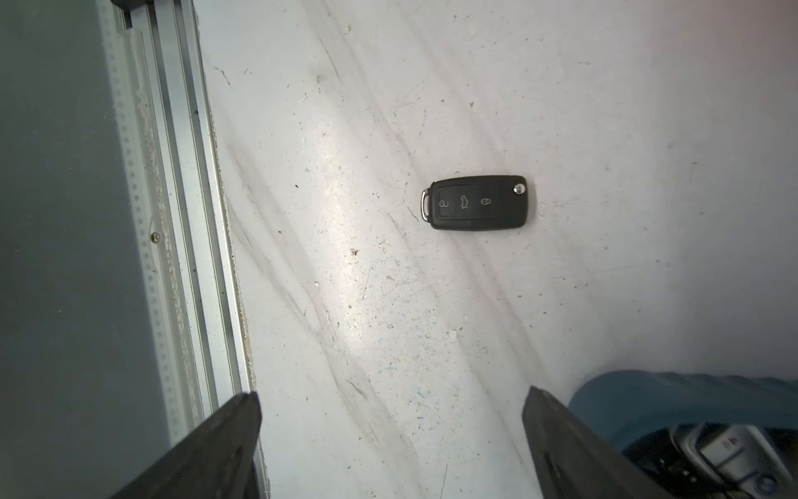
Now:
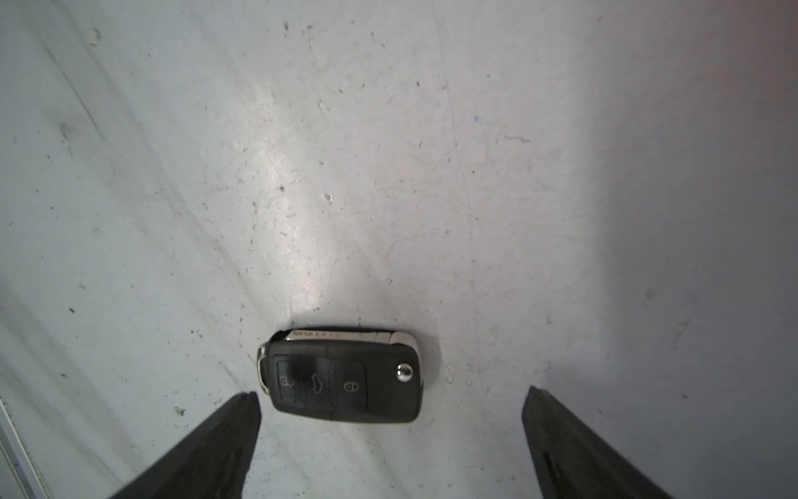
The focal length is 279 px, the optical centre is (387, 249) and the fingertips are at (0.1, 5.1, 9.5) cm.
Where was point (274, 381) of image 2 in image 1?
[435, 205]
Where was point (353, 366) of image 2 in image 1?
[487, 188]
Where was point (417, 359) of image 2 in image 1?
[526, 185]
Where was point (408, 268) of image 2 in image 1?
[517, 141]
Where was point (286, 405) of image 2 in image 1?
[442, 220]
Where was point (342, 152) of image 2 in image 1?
[480, 78]
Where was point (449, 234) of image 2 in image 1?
[542, 119]
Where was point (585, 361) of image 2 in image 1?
[632, 194]
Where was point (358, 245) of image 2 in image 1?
[486, 130]
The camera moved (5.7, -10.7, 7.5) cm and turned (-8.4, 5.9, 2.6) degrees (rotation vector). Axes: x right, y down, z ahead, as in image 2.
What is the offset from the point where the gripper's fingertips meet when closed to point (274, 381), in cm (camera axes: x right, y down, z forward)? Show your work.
Same point in image 1: (435, 205)
Lens distortion: small
Corrected for the turn = (435, 205) rotated by (8.4, -5.9, -2.6) degrees = (404, 161)
Disparity in y = 161 - 381 = -220 px
Pixels from centre = 161 - 249 = -88 px
Depth = (focal length · move down - pixels from centre · move ahead) / disparity = (279 · (-10.7) - (-88) · 7.5) / (-220) = (-2985.3 - (-660)) / (-220) = -2325.3 / (-220) = 10.6 cm
Right of the camera ≈ -4.3 cm
Down from the camera ≈ 4.7 cm
Offset = (right, down, depth) - fingertips = (-4.3, 4.7, 10.6) - (0.1, 5.1, 9.5) = (-4.4, -0.4, 1.1) cm
If I closed now, would that point be between the fingertips? maybe
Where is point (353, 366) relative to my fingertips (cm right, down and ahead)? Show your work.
Same point in image 1: (487, 188)
Lens distortion: small
Corrected for the turn = (487, 188) rotated by (8.4, -5.9, -2.6) degrees = (455, 142)
Disparity in y = 142 - 366 = -224 px
Pixels from centre = 142 - 249 = -107 px
Depth = (focal length · move down - pixels from centre · move ahead) / disparity = (279 · (-10.7) - (-107) · 7.5) / (-224) = (-2985.3 - (-802.5)) / (-224) = -2182.8 / (-224) = 9.7 cm
Right of the camera ≈ -1.2 cm
Down from the camera ≈ 3.8 cm
Offset = (right, down, depth) - fingertips = (-1.2, 3.8, 9.7) - (0.1, 5.1, 9.5) = (-1.3, -1.3, 0.2) cm
If I closed now, would that point be between the fingertips? maybe
